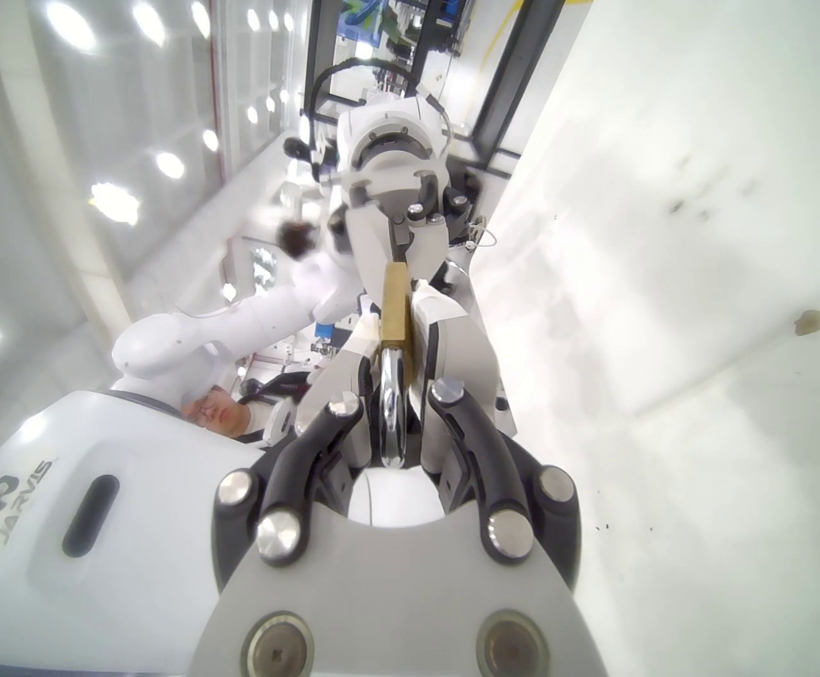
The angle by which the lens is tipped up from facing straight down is 78 degrees.
